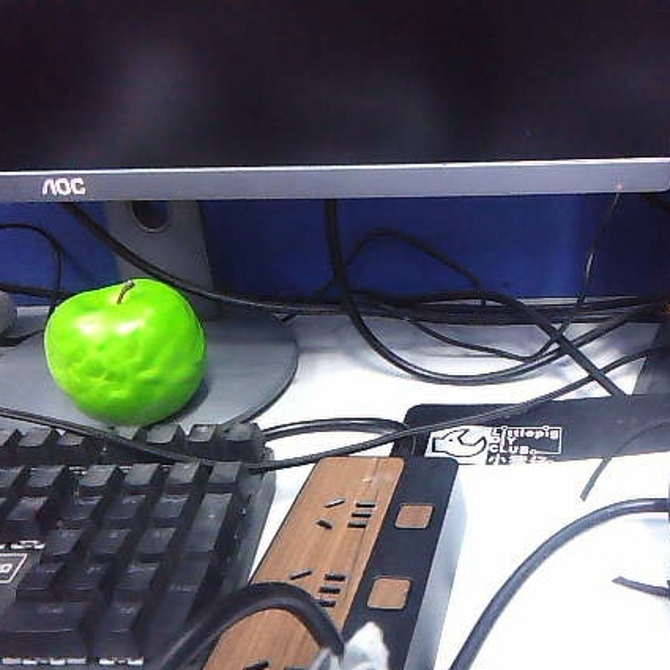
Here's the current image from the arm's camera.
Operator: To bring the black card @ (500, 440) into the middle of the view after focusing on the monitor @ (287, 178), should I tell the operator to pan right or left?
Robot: right
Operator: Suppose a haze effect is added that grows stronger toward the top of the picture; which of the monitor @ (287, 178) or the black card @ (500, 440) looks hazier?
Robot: the monitor
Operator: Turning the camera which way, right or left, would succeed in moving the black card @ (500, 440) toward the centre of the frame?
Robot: right
